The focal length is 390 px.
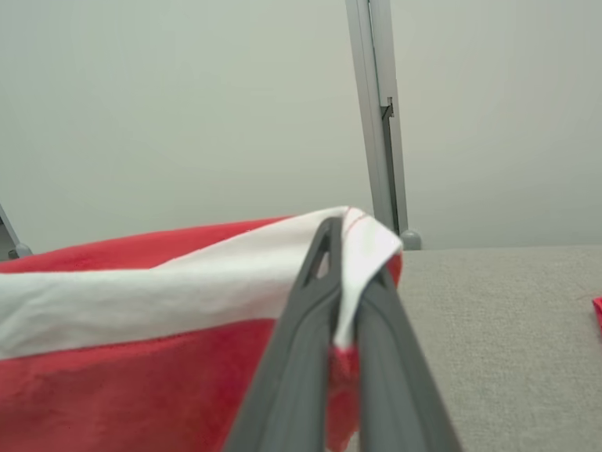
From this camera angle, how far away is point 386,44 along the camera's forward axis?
1.963 ft

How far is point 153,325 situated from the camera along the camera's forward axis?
119 mm

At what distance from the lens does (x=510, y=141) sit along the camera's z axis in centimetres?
59.9

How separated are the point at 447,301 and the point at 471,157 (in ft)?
1.260

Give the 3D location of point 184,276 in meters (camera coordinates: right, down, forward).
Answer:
(-0.032, 0.014, 0.111)

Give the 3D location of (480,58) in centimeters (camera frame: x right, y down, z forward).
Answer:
(28.2, -26.5, 56.0)

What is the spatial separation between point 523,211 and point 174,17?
717 mm

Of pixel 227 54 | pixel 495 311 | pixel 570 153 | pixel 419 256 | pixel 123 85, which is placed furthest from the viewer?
pixel 123 85

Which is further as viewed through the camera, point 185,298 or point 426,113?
point 426,113

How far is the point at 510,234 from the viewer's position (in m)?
0.669

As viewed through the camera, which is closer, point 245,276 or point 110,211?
point 245,276

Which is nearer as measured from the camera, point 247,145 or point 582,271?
point 582,271

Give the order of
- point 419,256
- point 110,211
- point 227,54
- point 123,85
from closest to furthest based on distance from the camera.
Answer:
1. point 419,256
2. point 227,54
3. point 123,85
4. point 110,211

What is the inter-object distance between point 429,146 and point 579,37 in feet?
0.898

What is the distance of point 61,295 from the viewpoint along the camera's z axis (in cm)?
12.1

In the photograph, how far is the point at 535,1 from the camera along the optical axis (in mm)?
502

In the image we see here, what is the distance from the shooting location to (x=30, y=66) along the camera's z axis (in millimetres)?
826

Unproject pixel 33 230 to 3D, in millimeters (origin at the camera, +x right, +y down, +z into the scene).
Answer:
(-687, 10, 1062)

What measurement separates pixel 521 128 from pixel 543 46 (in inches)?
5.02

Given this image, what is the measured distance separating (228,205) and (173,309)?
0.733 meters

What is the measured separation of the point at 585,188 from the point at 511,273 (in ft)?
1.202

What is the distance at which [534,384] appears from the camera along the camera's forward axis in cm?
24.4

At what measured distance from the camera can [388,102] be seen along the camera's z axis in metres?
0.641
